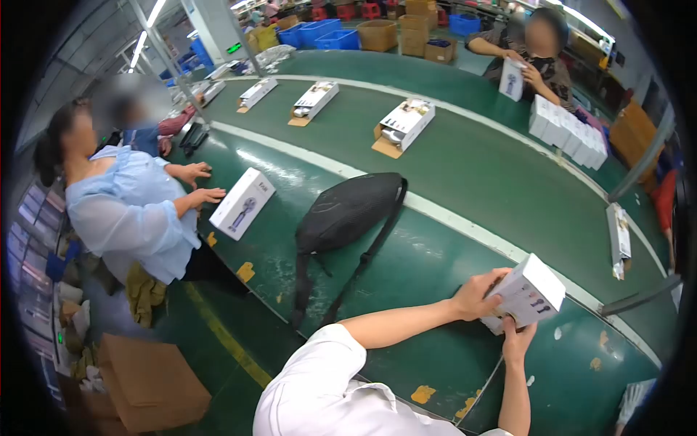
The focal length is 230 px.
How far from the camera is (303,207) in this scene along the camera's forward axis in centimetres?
62.9

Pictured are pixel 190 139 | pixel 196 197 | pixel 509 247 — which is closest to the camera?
pixel 509 247

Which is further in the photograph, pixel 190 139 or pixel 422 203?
pixel 190 139

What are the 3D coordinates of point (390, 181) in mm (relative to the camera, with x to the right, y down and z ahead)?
(99, -102, 529)

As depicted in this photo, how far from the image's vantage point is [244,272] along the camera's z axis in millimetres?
557

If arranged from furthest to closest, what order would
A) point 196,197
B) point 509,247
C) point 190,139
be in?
point 190,139 > point 196,197 > point 509,247

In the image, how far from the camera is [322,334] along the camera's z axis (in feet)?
1.224

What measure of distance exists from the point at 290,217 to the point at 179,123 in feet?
3.608

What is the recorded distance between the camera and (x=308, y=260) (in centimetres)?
51.7

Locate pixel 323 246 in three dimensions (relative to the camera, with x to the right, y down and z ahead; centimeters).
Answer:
(-6.1, 5.2, 51.7)

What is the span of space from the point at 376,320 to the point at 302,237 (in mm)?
245

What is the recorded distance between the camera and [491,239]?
18.68 inches

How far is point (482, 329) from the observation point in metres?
0.376

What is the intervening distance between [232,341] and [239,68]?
6.593 feet

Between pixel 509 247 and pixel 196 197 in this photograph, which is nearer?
pixel 509 247

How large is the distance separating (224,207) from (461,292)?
61.8 cm

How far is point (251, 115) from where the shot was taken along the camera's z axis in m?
0.927

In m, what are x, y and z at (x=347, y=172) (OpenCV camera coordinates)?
(-0.005, -0.150, 0.640)

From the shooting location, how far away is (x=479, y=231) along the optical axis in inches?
19.26

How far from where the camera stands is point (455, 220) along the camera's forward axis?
1.669 feet

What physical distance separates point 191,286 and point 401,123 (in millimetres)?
1387

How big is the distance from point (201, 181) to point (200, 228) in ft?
0.724
